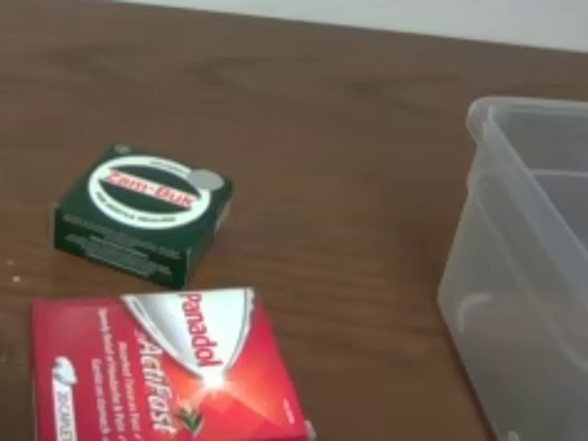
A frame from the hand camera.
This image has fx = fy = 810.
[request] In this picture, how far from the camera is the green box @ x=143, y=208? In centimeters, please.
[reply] 36.2 cm
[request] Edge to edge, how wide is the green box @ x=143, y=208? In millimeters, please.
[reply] 69 mm
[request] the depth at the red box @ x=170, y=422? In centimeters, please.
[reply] 26.1 cm
